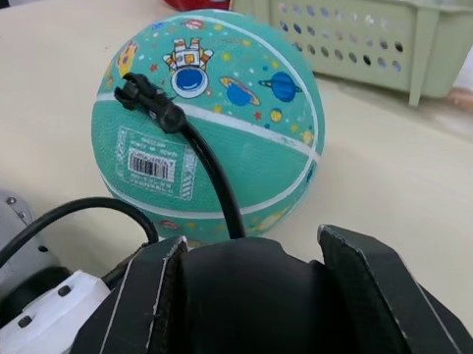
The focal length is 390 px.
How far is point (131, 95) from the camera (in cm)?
19.6
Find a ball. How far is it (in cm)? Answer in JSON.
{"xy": [241, 83], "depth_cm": 22.2}
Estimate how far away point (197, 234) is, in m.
0.258
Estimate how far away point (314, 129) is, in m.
0.248
